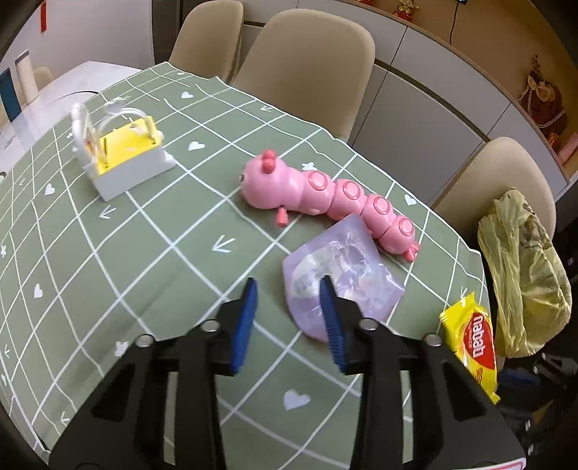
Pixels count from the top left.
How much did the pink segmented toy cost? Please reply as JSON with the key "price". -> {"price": "can't tell from the photo"}
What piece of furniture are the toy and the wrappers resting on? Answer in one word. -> Table
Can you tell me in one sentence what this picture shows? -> A gripper with dark blue fingertips reaches over a table with a green checked covering, where a pink segmented toy, a pale purple wrapper, a yellow and white item and a yellow and red packet lie, with beige chairs around it.
Please tell me the depth of the spot at pixel (402, 266) as seen from the camera. Reply in plain English. -> About 6.1 inches from the camera.
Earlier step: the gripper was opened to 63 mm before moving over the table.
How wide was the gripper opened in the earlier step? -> 63 mm
